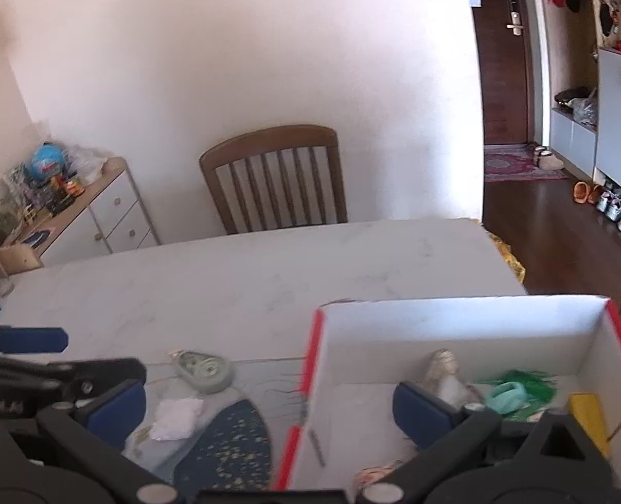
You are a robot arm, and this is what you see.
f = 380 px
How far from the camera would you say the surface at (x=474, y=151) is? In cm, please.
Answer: 124.1
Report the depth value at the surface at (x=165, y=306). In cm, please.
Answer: 55.0
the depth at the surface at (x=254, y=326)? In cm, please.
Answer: 48.1
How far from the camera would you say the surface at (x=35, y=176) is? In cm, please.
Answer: 110.5
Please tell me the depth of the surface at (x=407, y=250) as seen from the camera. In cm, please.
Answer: 56.0
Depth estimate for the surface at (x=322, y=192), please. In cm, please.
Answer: 126.6
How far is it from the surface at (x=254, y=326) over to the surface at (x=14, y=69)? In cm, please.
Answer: 145.7
